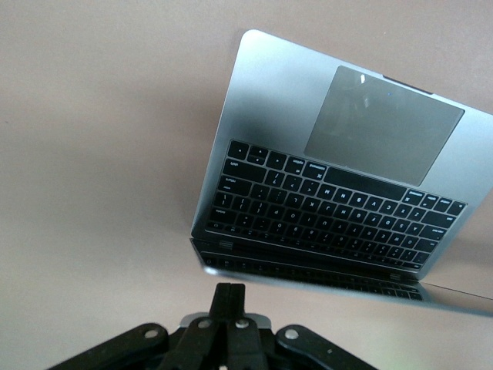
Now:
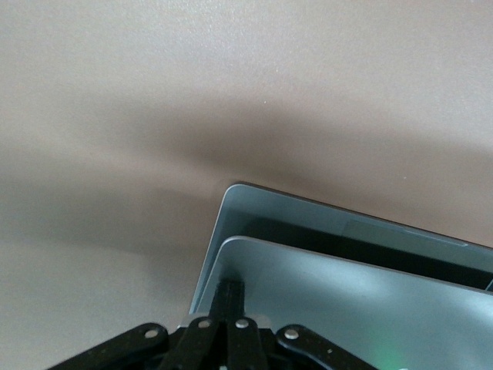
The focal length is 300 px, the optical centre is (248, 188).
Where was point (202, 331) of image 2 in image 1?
on the gripper
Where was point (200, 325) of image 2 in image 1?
on the gripper
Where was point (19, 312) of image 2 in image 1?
[78, 148]
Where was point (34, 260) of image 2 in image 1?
[90, 100]
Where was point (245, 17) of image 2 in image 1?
out of view
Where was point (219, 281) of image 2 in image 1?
on the gripper
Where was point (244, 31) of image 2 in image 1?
out of view
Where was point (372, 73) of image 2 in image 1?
out of view
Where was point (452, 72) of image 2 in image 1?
out of view
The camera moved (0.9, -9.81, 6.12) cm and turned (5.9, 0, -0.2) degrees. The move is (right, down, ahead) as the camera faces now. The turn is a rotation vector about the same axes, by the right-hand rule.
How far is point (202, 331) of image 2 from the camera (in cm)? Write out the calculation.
In image 1: it moves with the camera, so can't triangulate
Depth by eye ≈ 11.2 cm
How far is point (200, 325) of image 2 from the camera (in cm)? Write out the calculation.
In image 1: it moves with the camera, so can't triangulate
Depth by eye ≈ 11.6 cm
